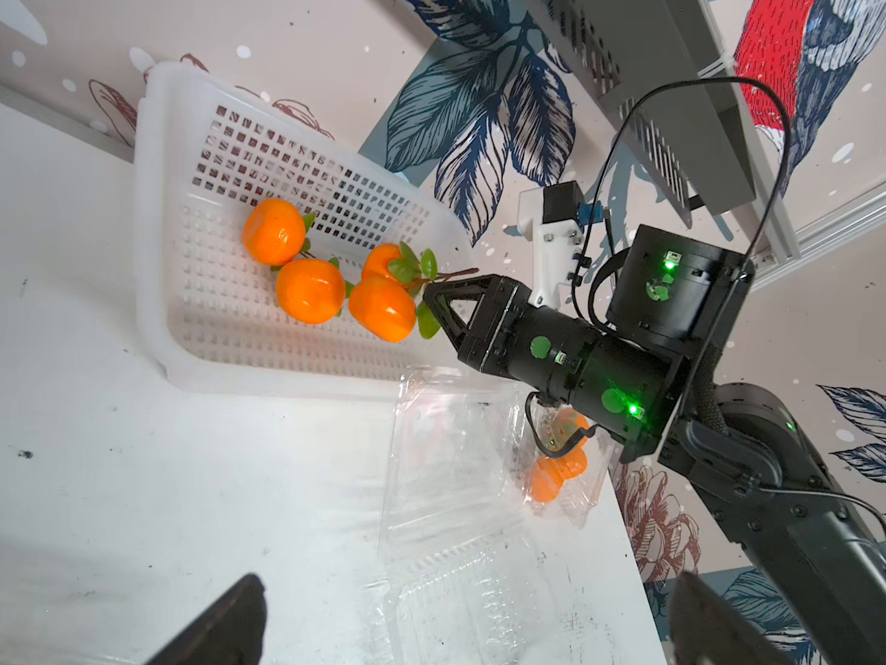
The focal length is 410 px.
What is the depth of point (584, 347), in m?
0.277
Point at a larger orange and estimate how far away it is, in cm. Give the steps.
Position in the image: (274, 227)
Endpoints: (260, 262), (289, 203)
Span in pixels = sqrt((289 - 260)^2 + (262 - 203)^2) = 66 px
Actual span: about 5.9 cm
Distance = focal length * actual span / span in pixels = 410 * 5.9 / 66 = 36.7 cm
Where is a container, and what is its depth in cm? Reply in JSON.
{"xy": [221, 154], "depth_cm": 38.2}
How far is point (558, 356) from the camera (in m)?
0.282
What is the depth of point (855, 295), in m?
0.634
